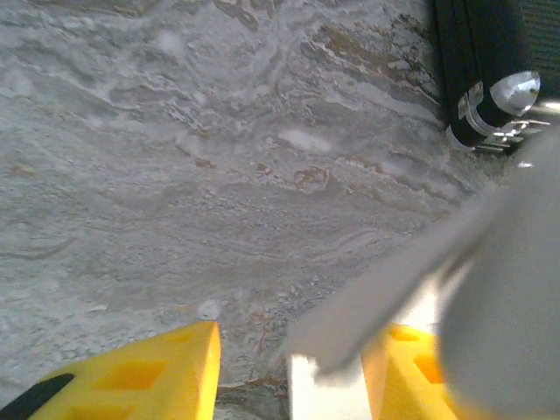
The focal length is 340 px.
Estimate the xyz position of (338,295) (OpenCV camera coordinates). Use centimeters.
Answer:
(2.9, 4.6, 18.7)

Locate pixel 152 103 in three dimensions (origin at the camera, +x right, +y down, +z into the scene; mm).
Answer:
(-80, -65, 208)

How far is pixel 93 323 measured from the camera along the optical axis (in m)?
0.166

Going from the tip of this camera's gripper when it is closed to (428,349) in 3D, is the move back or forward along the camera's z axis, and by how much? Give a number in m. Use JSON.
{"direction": "back", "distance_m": 0.021}

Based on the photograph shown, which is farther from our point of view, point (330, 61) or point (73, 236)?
point (330, 61)

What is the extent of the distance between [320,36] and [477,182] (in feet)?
0.483

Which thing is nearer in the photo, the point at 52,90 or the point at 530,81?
the point at 530,81

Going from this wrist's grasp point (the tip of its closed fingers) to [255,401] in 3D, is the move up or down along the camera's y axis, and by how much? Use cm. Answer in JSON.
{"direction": "down", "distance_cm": 5.7}

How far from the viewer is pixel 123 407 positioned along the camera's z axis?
0.191 feet

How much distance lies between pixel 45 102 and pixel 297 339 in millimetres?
197

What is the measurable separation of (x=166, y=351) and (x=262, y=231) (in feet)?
0.399

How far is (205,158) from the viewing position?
0.660 feet

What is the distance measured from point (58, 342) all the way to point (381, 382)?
0.157 metres

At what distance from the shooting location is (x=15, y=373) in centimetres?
15.5

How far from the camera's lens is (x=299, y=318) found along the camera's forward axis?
180 mm

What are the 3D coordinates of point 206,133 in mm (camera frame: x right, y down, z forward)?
(-47, -46, 207)

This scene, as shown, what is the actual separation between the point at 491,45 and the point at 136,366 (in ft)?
0.722

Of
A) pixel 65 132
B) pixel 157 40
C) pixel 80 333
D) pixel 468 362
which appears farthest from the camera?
pixel 157 40

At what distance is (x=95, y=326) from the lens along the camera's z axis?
0.165 meters

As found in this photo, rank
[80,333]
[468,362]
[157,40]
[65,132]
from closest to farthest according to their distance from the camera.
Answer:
[468,362] < [80,333] < [65,132] < [157,40]

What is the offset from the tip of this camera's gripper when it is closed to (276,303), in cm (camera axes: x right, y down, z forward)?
(-0.6, 1.4, 8.8)

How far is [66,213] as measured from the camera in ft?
0.592

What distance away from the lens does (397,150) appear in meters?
0.222

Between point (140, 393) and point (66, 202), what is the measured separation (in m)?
0.158

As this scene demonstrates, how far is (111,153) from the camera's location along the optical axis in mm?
194

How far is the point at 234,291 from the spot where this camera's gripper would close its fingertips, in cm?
9.1
